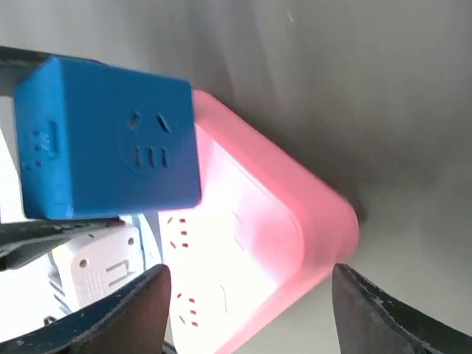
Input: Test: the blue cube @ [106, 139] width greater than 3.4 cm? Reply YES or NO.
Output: YES
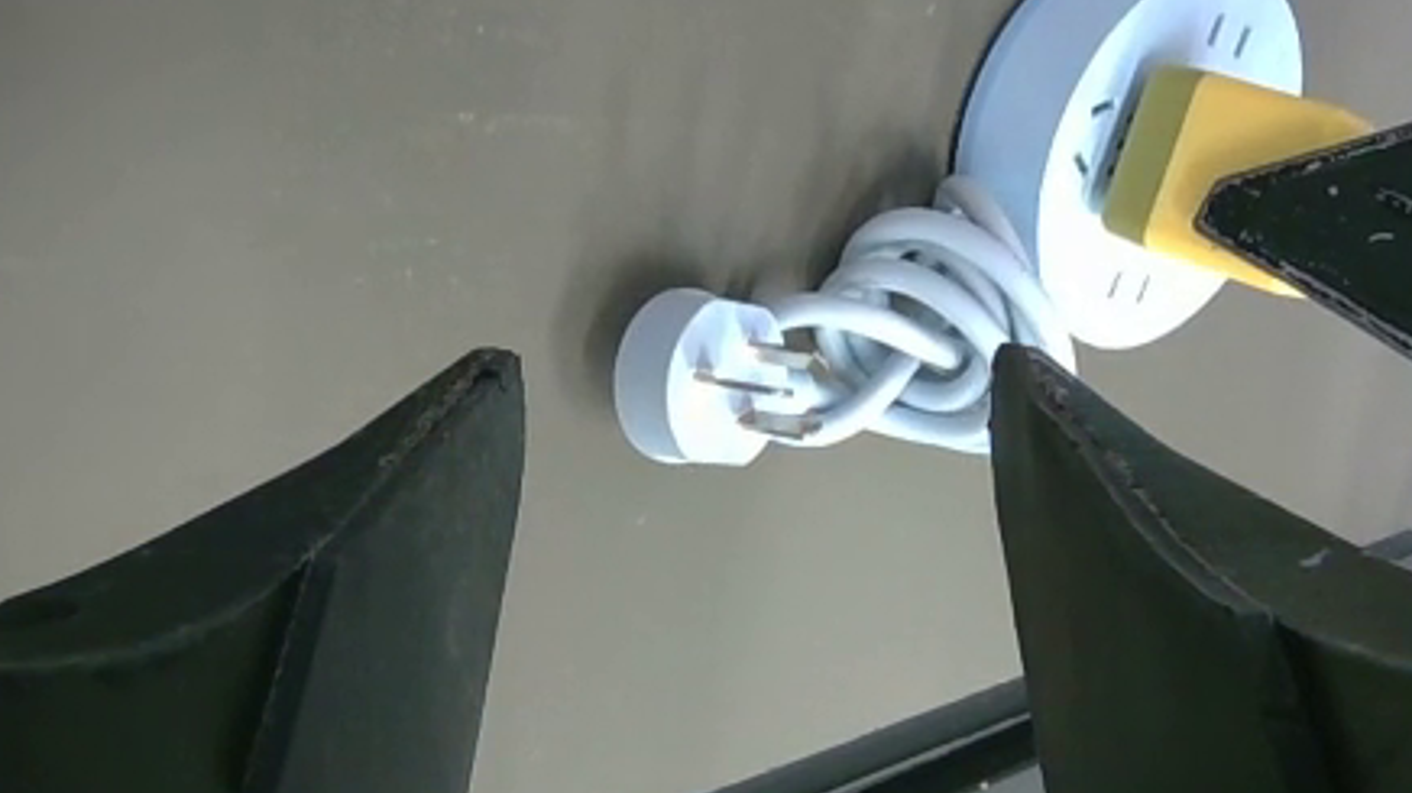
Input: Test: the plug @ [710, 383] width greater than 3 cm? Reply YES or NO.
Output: YES
